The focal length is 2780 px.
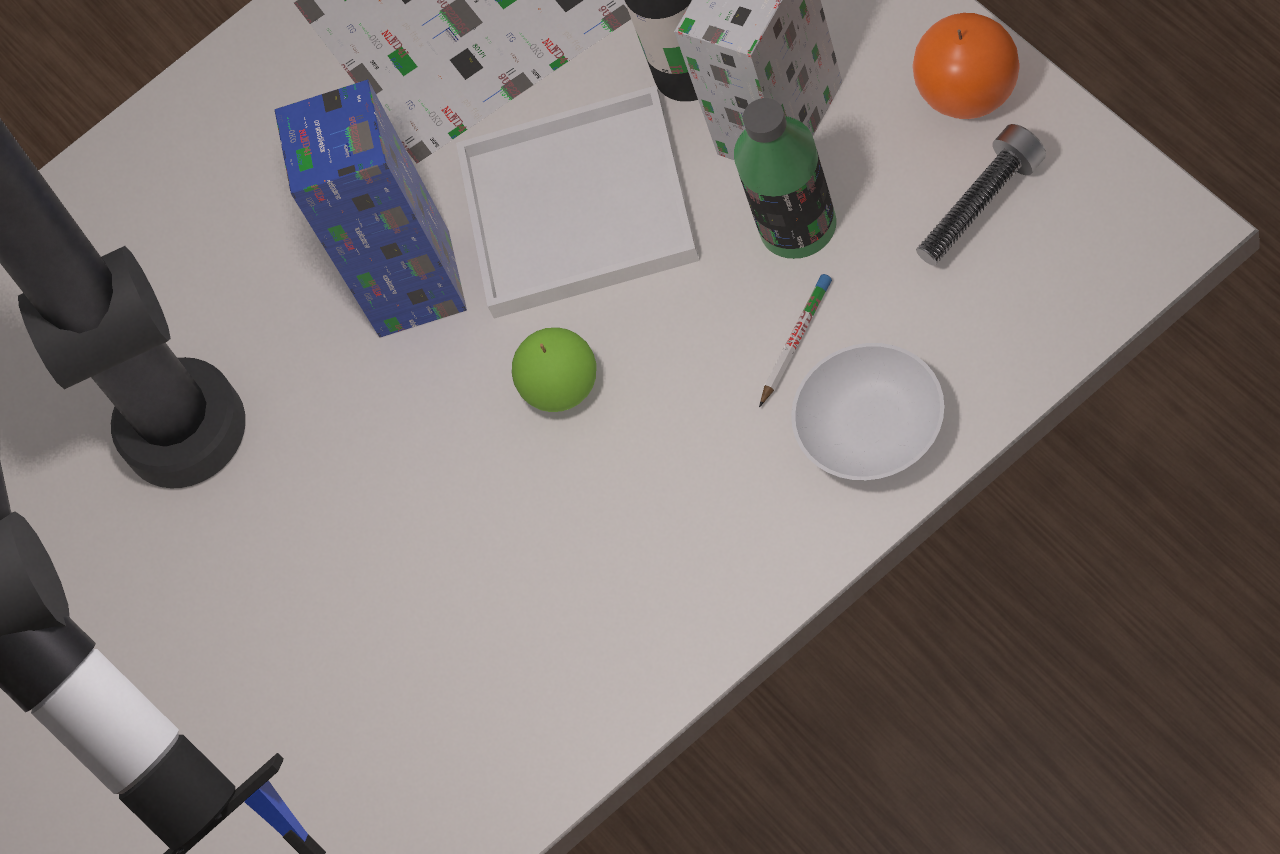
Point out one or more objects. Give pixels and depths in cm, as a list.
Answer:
- tray (576,202): 219.1 cm
- bottle (784,181): 203.3 cm

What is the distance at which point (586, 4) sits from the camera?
2280 millimetres

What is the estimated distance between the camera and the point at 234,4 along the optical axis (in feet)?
10.810

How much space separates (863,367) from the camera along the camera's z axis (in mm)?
2060

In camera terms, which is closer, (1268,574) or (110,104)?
(1268,574)

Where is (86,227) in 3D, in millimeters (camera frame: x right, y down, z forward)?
(-456, -164, 2286)

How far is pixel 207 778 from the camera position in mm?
1702

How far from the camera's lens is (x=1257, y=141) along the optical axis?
291.9cm

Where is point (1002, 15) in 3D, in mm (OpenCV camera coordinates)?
(399, -453, 3057)

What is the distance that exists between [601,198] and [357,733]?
469 mm

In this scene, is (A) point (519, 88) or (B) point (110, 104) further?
(B) point (110, 104)

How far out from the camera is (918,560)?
2786mm

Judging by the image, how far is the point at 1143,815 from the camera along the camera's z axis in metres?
2.620

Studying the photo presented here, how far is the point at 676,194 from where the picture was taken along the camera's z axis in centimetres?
215.5

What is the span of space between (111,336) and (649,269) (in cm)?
42.1

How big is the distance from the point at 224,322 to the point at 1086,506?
97.1cm

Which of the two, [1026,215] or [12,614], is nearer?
[12,614]

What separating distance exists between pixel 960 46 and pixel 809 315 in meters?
0.233
